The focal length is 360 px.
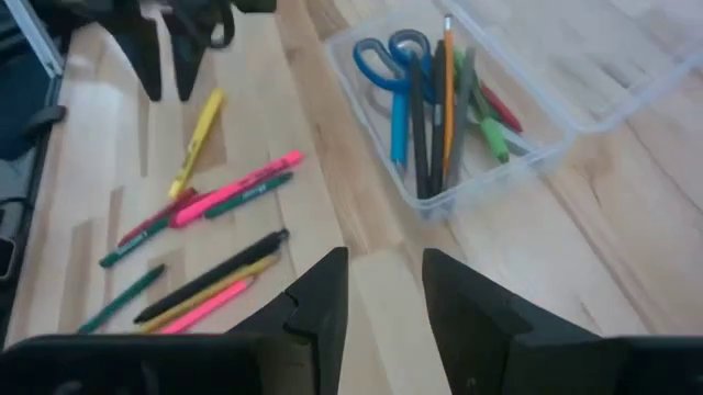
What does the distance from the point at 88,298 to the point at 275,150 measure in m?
0.214

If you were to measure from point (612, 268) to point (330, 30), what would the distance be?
36.2cm

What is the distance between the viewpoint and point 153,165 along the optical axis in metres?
0.379

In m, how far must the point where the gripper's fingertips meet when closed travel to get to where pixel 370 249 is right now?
0.167

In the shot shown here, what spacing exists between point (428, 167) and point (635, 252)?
0.484ft

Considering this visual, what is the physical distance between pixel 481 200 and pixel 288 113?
0.209m

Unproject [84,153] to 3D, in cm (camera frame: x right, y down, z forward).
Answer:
(-31.9, -5.7, 41.9)

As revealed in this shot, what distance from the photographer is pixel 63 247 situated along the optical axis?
355 mm

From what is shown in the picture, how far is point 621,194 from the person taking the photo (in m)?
0.248

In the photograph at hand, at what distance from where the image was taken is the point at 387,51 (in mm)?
343

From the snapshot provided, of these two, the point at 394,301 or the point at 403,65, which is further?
the point at 403,65

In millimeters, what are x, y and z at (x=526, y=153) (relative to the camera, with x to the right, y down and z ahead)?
(137, -38, 280)

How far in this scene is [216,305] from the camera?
280 mm

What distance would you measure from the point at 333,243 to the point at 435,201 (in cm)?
8.6

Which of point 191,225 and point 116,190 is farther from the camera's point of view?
point 116,190

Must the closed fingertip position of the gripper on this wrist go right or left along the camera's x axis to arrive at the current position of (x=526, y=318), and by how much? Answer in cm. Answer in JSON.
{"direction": "right", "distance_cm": 2.1}

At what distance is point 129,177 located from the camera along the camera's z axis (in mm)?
380

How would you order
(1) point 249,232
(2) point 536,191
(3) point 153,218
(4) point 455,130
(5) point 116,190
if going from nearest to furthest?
(2) point 536,191, (4) point 455,130, (1) point 249,232, (3) point 153,218, (5) point 116,190

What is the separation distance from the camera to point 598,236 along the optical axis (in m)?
0.239

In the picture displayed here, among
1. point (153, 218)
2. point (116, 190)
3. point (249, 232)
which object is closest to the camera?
point (249, 232)

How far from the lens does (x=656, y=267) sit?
222 millimetres

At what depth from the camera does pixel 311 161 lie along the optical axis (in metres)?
0.329

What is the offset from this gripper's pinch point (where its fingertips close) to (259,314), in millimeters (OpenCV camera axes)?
(-28, 2, -44)

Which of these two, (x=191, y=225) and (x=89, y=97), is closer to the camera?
(x=191, y=225)

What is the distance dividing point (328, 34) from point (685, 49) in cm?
32.9

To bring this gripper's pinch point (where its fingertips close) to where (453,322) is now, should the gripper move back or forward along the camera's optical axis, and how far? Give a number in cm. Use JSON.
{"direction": "back", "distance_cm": 2.7}

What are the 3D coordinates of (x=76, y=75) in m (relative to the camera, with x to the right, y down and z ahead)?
(-0.400, -0.182, 0.511)
